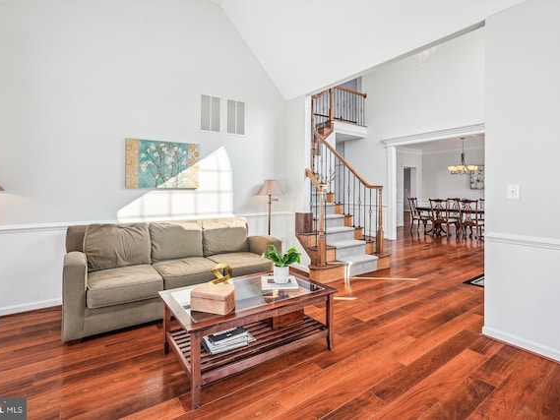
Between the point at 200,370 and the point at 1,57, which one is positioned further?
the point at 1,57

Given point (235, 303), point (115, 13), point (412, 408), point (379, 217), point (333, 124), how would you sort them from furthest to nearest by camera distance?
point (333, 124) > point (379, 217) > point (115, 13) > point (235, 303) > point (412, 408)

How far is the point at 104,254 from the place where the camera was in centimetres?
297

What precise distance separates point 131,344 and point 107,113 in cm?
250

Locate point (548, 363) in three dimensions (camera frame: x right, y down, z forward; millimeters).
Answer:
(1895, 1084, 2206)

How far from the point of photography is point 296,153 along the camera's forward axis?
467cm

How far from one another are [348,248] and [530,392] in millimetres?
2885

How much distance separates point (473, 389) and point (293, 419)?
3.80 ft

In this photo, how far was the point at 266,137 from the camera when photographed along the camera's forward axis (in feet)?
15.4

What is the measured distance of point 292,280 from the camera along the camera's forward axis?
8.14 ft

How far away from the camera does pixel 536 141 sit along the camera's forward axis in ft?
7.49

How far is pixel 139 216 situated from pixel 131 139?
0.92 m

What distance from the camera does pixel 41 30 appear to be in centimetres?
306

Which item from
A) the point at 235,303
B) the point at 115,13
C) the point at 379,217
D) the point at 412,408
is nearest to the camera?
the point at 412,408

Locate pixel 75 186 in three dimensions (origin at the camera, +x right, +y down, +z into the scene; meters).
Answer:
(-2.22, -0.26, 3.27)

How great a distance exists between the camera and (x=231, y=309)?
1.95 m

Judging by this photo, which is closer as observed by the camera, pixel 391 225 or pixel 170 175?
pixel 170 175

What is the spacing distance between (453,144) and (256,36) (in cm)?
765

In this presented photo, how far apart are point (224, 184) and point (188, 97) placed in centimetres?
122

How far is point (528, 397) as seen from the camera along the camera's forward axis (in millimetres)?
1852

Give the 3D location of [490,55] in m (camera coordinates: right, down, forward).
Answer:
(1.70, -1.25, 2.52)

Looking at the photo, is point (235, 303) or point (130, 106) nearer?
point (235, 303)

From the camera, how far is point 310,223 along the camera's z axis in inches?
181
